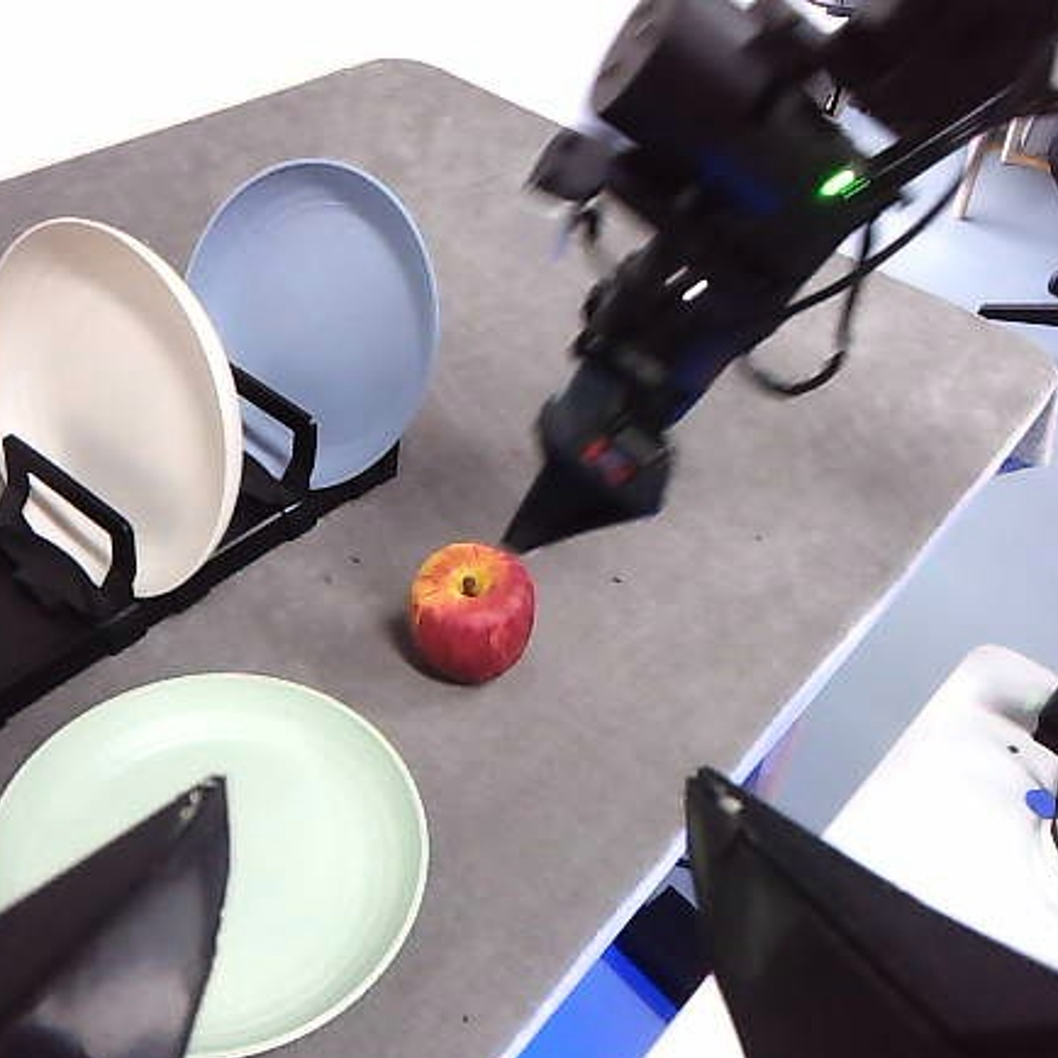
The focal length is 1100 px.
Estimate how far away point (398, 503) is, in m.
0.73
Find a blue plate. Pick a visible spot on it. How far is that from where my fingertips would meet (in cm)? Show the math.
Where the fingertips would meet: pixel (458, 810), depth: about 13.3 cm
Blue plate: pixel (313, 279), depth: about 70.2 cm
Ahead = object depth - fingertip depth = 70.2 - 13.3 = 56.9 cm
Right of the fingertips: about -9.2 cm
Down from the fingertips: about -22.2 cm
Straight-line distance = sqrt(ahead^2 + right^2 + down^2) = sqrt(56.9^2 + (-9.2)^2 + (-22.2)^2) = 61.8 cm
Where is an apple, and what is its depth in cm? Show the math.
Position in the image: (471, 596)
Edges: (471, 544), (471, 681)
Size in pixels = 681 - 544 = 137 px
True size: about 7.6 cm
Distance = focal length * true size / size in pixels = 1100 * 7.6 / 137 = 61.0 cm
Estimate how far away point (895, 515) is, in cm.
77.5
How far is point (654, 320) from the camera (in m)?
0.46
